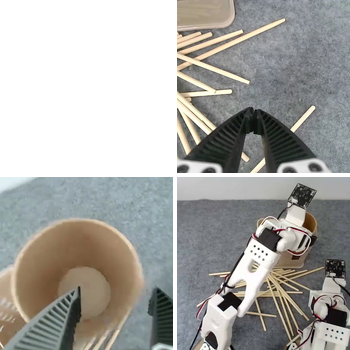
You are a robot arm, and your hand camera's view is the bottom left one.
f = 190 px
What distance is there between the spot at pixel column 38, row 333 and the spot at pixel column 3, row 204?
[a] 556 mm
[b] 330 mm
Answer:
b
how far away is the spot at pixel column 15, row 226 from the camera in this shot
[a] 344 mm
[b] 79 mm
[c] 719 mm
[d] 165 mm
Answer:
a
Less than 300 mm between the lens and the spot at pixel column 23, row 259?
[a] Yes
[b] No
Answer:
a
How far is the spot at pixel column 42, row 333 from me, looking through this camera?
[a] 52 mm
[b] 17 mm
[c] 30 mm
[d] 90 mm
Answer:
d
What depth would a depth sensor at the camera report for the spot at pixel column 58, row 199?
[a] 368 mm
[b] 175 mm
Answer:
a
